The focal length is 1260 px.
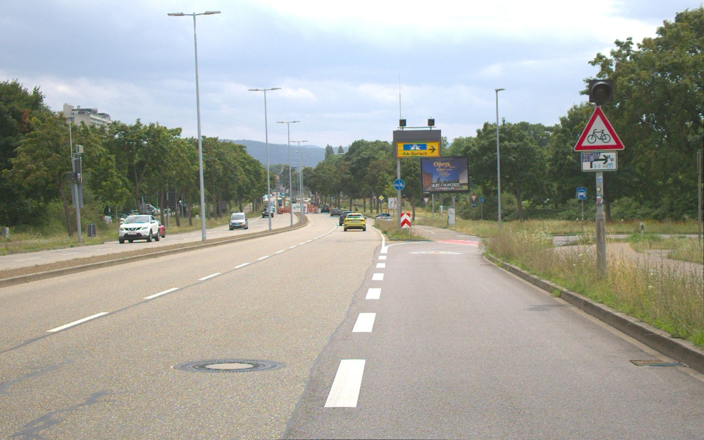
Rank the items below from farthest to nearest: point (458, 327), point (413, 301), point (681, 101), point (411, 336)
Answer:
point (681, 101)
point (413, 301)
point (458, 327)
point (411, 336)

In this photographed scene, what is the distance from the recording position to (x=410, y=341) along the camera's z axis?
572 inches

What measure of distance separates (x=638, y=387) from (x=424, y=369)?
212 cm

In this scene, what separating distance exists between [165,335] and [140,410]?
5.84m

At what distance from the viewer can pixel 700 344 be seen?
1278 centimetres

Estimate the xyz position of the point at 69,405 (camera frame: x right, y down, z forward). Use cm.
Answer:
(-218, 147, 979)

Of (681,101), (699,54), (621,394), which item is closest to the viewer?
(621,394)

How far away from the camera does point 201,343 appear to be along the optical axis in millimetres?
14221

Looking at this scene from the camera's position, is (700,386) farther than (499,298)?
No

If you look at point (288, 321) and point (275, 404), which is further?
point (288, 321)

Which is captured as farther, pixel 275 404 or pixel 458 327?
pixel 458 327

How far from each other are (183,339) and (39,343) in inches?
64.6

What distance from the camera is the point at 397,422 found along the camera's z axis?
9.00 m

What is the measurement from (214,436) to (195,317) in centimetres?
952

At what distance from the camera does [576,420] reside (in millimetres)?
9233

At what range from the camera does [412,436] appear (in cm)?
850

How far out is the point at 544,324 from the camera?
55.7ft

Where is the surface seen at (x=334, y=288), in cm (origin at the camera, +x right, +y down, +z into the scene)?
(-30, 141, 2456)

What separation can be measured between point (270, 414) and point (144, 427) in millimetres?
1063

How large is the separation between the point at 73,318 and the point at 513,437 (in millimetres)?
10603

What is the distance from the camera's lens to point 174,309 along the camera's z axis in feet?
63.3

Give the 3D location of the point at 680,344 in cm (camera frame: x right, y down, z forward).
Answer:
(346, 134, 1312)

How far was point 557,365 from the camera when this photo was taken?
1237 cm
